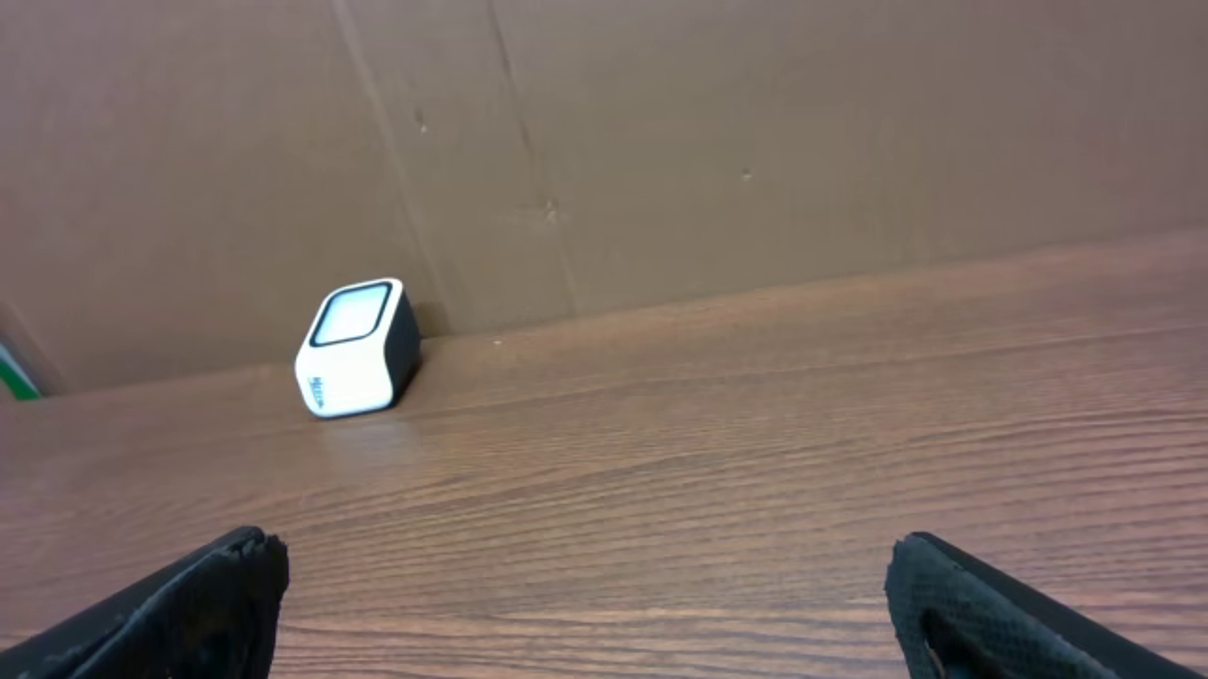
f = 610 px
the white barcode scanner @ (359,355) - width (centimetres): 12
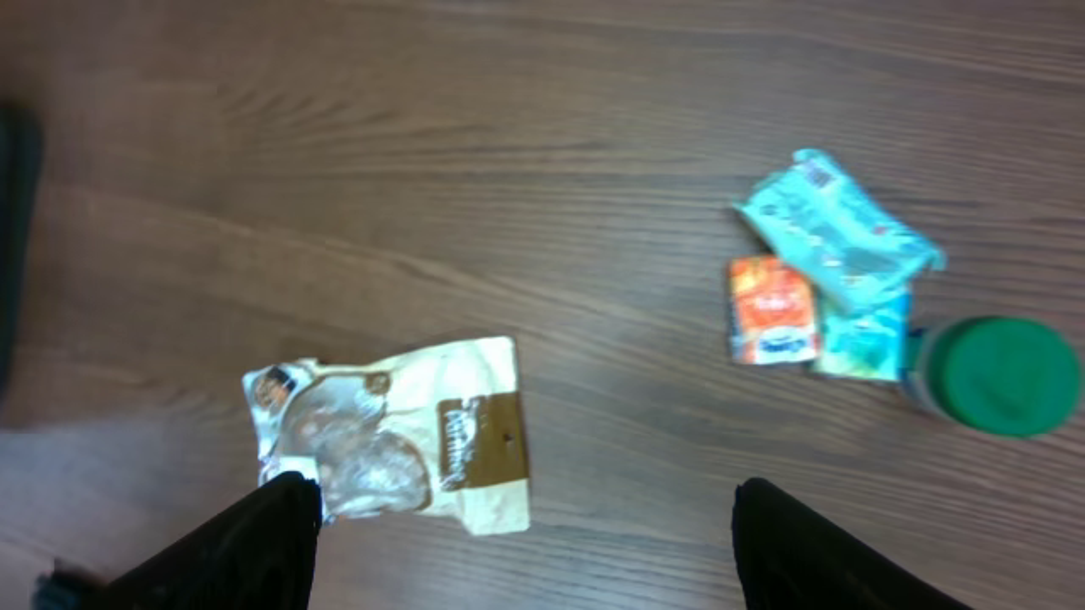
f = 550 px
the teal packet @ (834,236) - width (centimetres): 7
